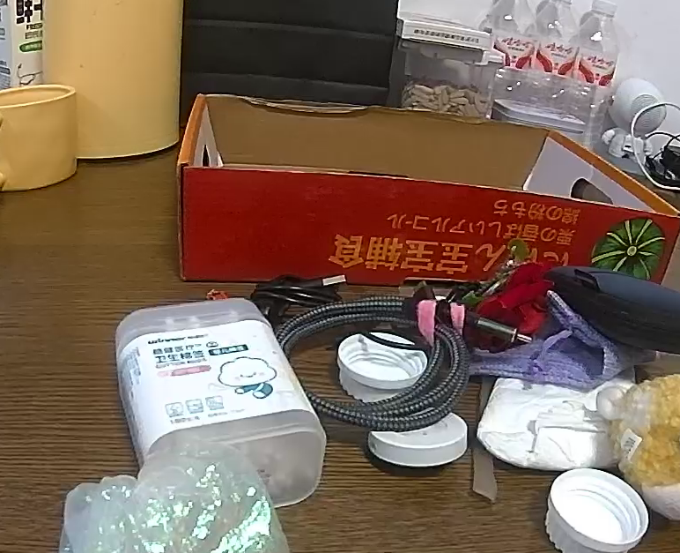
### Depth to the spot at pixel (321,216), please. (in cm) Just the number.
37.1

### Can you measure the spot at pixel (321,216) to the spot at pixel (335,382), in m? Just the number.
0.105

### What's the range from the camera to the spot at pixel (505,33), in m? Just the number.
0.797

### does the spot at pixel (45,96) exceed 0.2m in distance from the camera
Yes

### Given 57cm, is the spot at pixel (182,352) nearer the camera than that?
Yes

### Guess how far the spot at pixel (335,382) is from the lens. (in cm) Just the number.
30.7

